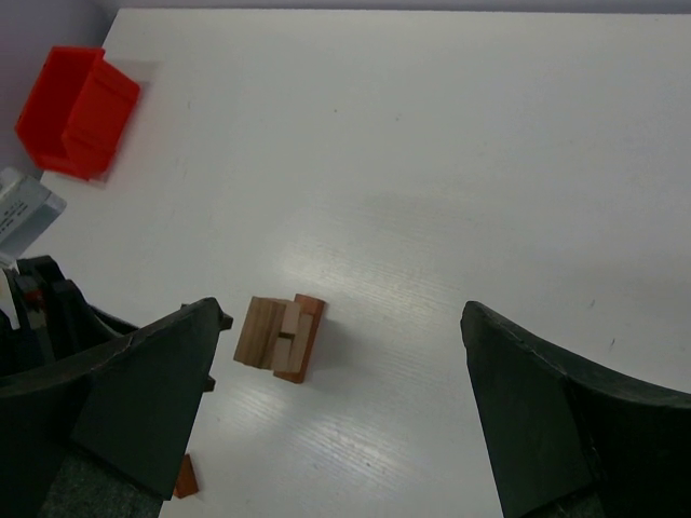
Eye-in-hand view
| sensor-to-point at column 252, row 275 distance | 19.6 inches. |
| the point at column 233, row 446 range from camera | 17.8 inches. |
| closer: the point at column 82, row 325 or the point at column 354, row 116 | The point at column 82, row 325. |
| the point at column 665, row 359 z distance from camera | 13.3 inches. |
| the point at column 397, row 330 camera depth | 16.6 inches. |
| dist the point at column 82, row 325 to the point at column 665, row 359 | 16.4 inches. |
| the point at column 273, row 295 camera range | 19.0 inches. |
